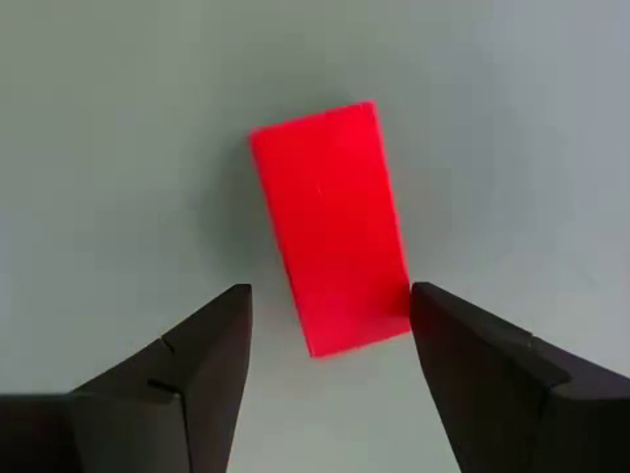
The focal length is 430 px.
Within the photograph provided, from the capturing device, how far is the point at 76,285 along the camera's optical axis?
0.125 meters

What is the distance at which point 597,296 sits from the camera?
0.473ft

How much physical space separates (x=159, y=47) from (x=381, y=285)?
0.085 m

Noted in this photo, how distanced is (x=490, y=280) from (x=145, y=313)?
110 millimetres

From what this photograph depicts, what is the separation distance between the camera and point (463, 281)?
13.8 centimetres

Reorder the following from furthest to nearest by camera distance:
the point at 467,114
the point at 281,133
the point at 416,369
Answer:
the point at 416,369, the point at 467,114, the point at 281,133

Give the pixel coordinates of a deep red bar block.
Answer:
(331, 224)

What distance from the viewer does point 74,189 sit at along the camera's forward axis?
117 millimetres

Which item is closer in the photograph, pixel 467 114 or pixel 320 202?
pixel 320 202

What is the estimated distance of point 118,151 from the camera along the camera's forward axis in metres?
0.115

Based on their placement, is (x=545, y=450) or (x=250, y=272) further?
(x=250, y=272)

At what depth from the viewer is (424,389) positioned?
0.146 m

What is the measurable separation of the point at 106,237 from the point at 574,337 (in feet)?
0.509

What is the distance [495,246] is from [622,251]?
4.4cm

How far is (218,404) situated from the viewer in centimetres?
7.3

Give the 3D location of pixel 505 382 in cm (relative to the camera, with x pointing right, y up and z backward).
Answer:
(3.1, -2.4, -7.0)

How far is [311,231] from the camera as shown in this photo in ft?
0.343

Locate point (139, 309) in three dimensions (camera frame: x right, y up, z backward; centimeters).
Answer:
(-5.4, -2.2, -12.9)
